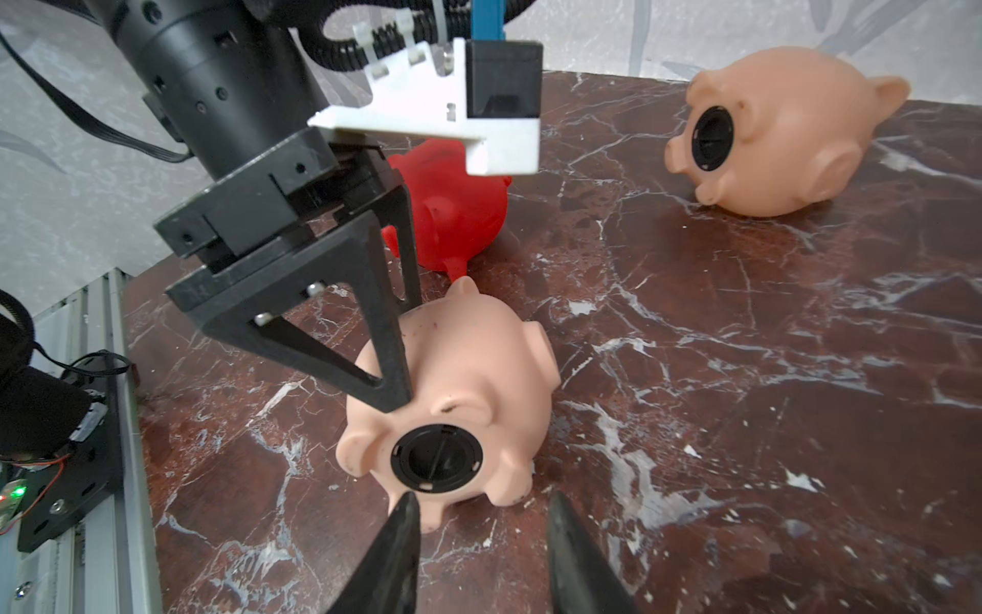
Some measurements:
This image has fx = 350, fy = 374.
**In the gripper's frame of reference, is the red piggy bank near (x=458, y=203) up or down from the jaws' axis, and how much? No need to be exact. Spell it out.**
Thirty-five millimetres up

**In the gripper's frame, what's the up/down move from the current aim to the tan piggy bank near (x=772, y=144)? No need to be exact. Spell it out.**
Seventy-eight millimetres up

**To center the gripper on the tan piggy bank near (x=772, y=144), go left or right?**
Right

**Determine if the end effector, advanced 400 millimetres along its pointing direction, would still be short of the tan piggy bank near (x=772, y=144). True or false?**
False

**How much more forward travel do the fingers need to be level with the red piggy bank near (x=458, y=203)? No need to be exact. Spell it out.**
Two hundred twenty-three millimetres

